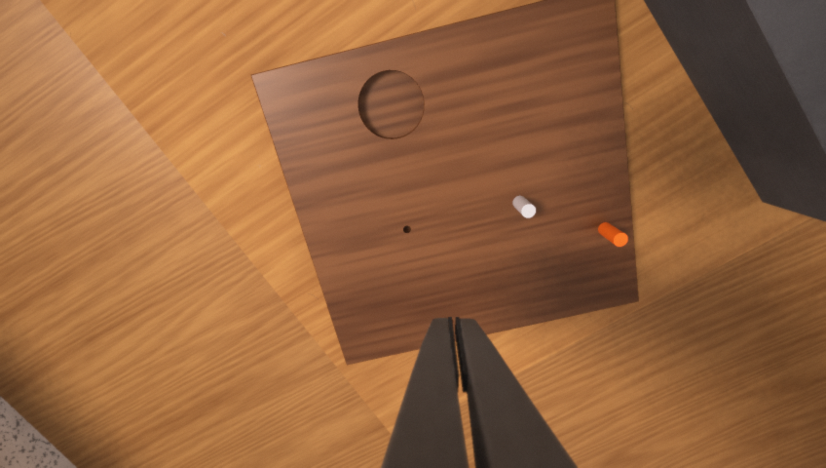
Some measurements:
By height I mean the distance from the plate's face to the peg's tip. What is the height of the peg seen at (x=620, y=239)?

0.7 inches

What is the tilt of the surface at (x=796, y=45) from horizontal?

0°

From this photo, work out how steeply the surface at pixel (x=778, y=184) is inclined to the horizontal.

90°

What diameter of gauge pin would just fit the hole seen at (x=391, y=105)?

1.3 inches

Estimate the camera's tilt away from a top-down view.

18°

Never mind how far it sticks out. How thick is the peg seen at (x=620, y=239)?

0.3 inches

